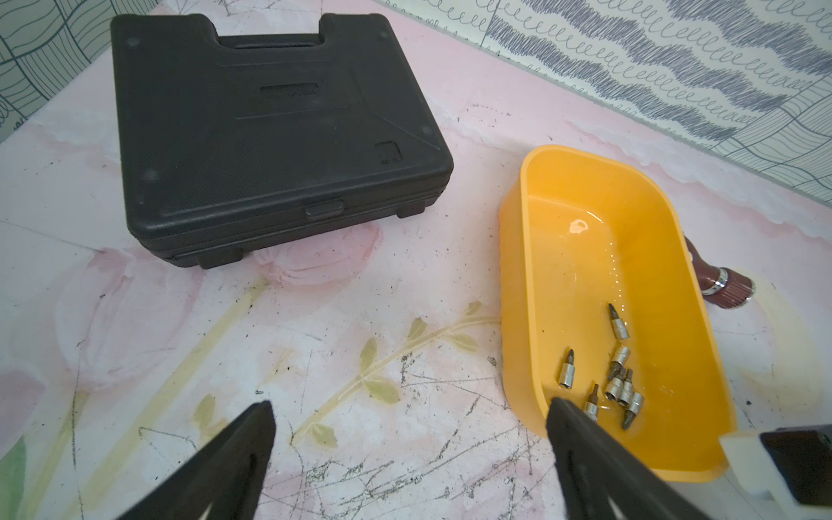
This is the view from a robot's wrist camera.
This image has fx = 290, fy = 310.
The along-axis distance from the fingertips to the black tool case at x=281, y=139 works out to 16.2 cm.
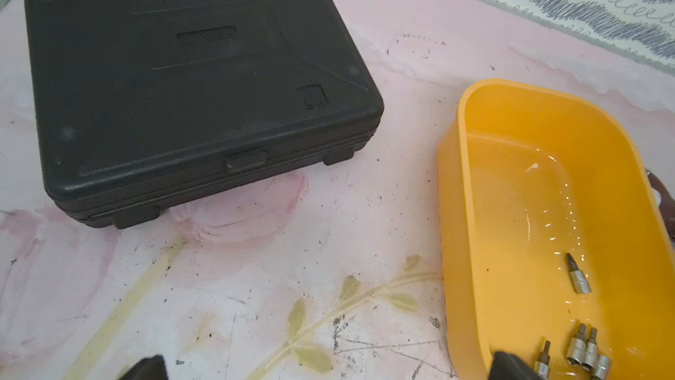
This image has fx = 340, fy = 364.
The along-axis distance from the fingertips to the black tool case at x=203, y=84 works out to 17.9 cm.
